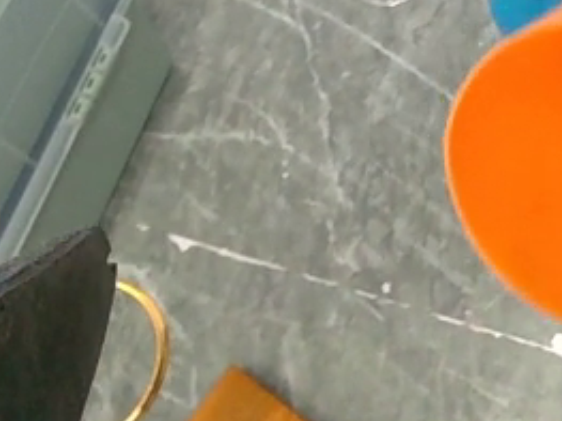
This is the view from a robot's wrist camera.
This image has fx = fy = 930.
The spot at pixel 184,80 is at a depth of 770 mm.
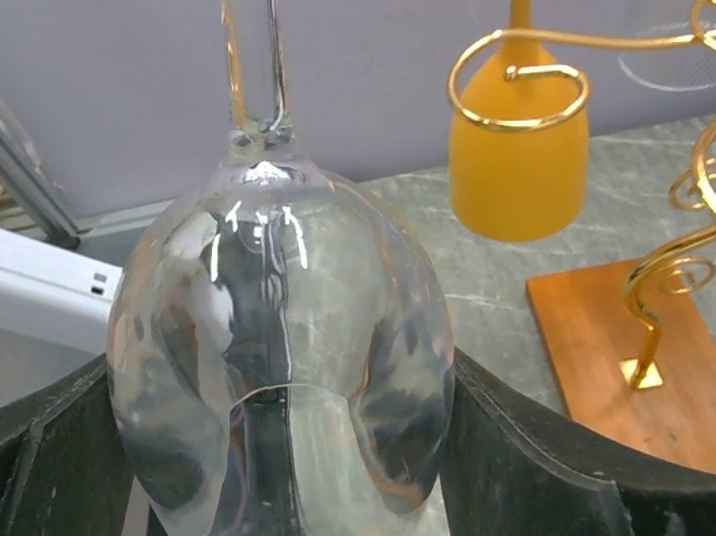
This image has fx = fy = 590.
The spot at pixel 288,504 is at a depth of 92 mm.
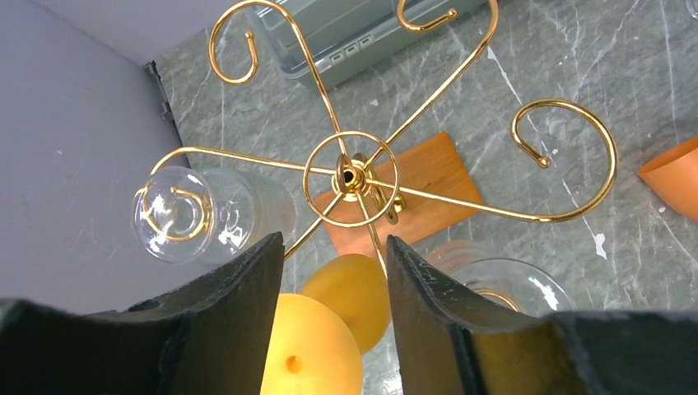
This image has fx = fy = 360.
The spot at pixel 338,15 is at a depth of 399 mm.
